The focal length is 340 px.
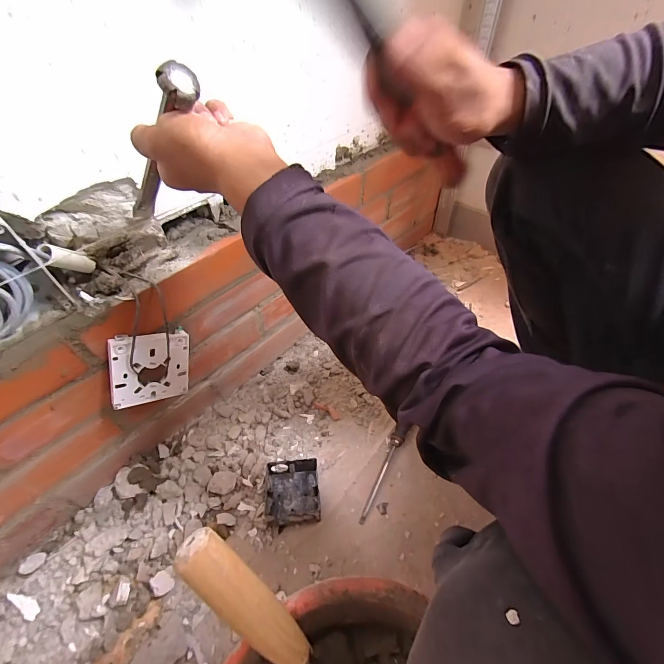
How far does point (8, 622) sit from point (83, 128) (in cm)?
56.0

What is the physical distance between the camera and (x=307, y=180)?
0.253m

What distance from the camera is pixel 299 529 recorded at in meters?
0.461

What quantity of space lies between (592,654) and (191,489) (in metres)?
0.485

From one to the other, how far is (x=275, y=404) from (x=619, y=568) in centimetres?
50.9

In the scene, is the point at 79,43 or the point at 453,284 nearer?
the point at 79,43

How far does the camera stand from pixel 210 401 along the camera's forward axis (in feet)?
1.898

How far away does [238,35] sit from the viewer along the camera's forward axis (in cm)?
37.2

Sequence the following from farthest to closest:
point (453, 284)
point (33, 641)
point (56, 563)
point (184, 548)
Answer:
point (453, 284)
point (56, 563)
point (33, 641)
point (184, 548)

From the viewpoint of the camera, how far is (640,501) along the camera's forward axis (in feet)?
0.378

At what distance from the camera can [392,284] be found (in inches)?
9.30

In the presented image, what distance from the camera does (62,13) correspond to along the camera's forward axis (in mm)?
271

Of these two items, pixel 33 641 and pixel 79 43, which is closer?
pixel 79 43

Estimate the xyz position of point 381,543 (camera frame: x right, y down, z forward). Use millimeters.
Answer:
(67, 283, 450)

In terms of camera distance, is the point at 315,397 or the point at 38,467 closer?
the point at 38,467

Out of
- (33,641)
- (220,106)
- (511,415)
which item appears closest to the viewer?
(511,415)

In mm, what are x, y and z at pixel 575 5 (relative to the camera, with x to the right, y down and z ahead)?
(391, -524, 540)

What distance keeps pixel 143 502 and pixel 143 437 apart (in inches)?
3.56

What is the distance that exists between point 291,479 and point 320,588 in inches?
8.67

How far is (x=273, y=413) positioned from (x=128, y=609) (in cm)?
29.6

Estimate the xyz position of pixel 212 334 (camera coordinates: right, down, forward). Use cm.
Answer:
(-18.1, 0.4, 51.1)

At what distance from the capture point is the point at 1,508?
0.397m

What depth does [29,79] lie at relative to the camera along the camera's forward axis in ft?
0.895
